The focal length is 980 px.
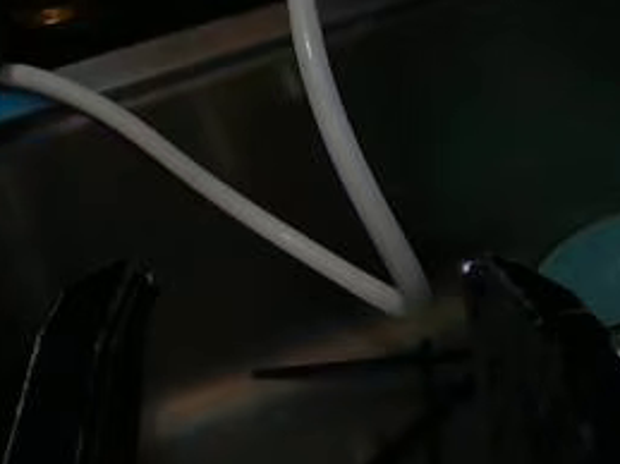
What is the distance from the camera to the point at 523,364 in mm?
92

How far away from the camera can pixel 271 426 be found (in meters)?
0.499

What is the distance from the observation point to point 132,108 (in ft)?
1.455

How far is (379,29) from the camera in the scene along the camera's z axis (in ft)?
1.581

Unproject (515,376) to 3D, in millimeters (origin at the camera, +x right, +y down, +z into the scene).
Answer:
(19, 13, 93)

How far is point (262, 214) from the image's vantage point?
446 mm

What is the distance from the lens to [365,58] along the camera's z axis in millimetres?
482

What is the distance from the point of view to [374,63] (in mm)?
486

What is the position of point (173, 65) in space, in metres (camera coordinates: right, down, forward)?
(-0.065, -0.079, 0.452)

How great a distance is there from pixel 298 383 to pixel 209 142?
0.141 m

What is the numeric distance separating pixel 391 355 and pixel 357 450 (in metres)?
0.064

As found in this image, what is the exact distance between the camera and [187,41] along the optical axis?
17.97 inches

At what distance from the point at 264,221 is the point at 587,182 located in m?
0.215

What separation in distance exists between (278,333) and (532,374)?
1.396ft

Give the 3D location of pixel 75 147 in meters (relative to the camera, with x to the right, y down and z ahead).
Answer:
(-0.105, -0.038, 0.428)

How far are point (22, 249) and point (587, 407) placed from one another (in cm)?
35.9

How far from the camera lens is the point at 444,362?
0.529 m
